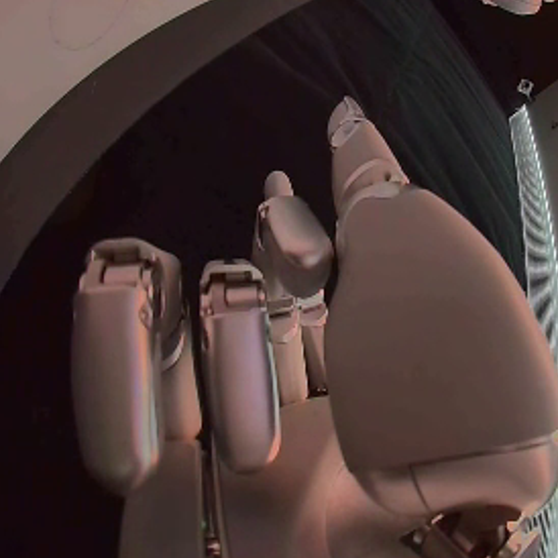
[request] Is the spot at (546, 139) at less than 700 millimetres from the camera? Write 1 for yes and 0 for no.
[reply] 0
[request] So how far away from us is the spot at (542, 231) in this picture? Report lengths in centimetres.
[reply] That's 131 centimetres.
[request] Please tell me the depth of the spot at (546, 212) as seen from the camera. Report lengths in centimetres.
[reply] Maybe 132 centimetres.
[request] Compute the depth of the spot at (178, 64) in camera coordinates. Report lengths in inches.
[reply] It's roughly 11 inches from the lens.
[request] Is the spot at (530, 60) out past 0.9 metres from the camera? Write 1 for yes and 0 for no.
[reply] 1
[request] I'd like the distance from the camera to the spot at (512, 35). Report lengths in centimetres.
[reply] Roughly 151 centimetres from the viewpoint.
